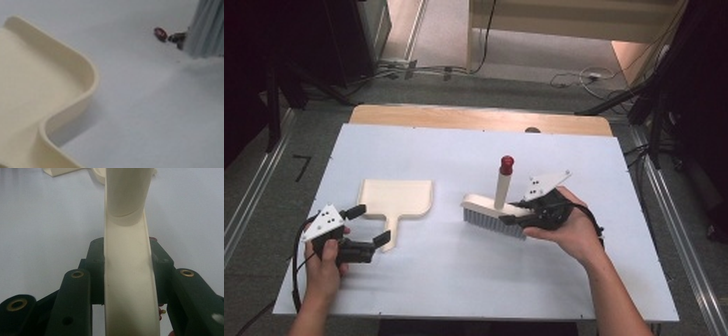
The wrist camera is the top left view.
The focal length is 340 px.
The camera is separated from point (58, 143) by 7.0 in.
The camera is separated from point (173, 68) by 10.9 in.
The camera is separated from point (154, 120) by 8.6 in.
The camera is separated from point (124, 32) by 12.1 in.
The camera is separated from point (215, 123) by 9.2 in.
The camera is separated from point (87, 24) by 11.9 in.
